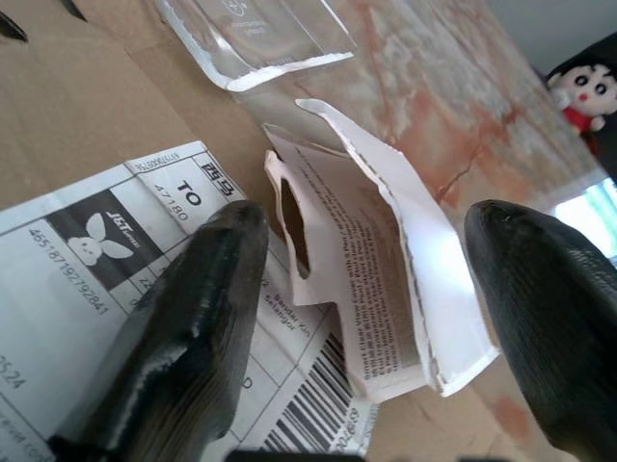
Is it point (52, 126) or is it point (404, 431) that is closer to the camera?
point (52, 126)

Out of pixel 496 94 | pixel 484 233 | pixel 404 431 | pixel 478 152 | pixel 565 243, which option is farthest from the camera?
pixel 496 94

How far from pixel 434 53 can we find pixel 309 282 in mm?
280

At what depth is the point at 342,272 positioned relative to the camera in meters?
0.111

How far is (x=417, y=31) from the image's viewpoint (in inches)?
12.58

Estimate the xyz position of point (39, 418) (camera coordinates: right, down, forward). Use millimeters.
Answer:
(-42, 30, 61)

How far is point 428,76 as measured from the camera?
0.922ft

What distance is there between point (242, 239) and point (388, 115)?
15.5 centimetres

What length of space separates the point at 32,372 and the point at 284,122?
0.110 m

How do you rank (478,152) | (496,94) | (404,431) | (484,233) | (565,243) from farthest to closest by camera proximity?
(496,94)
(478,152)
(404,431)
(484,233)
(565,243)

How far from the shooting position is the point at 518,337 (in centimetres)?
7.6

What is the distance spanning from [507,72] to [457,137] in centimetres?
26.8

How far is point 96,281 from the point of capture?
7.7 centimetres

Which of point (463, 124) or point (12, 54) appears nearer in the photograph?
point (12, 54)

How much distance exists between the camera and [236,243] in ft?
0.253

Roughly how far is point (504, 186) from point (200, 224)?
23.7cm

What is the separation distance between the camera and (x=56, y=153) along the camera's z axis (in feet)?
0.283

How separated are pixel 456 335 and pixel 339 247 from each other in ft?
0.131

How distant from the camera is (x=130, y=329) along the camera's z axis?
2.38 inches

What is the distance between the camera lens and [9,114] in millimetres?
84

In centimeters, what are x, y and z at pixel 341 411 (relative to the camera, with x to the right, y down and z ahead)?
(0.8, 4.8, 10.1)

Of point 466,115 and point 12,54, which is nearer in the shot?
point 12,54

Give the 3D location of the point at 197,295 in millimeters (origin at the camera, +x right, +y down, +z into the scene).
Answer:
(-18, 11, 62)
